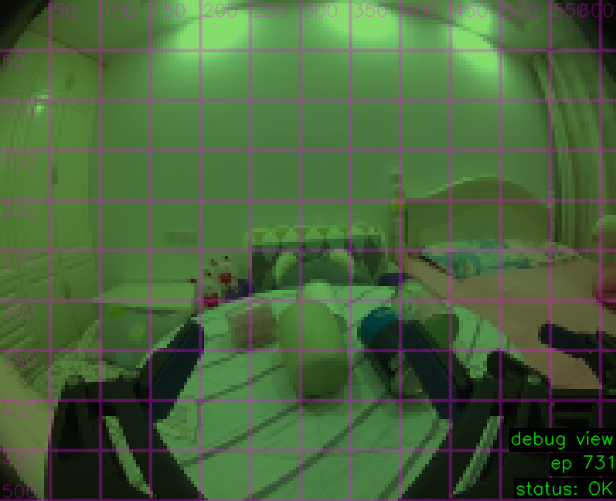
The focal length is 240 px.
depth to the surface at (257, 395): 221 mm.
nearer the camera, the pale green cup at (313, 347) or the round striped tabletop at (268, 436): The round striped tabletop.
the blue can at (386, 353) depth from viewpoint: 222 mm.
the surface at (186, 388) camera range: 218 mm.
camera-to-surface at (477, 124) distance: 1158 mm.
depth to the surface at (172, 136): 1200 mm.
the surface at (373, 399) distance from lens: 209 mm.
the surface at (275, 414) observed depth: 194 mm.
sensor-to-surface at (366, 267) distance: 1112 mm.
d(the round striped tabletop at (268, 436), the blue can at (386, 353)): 143 mm.
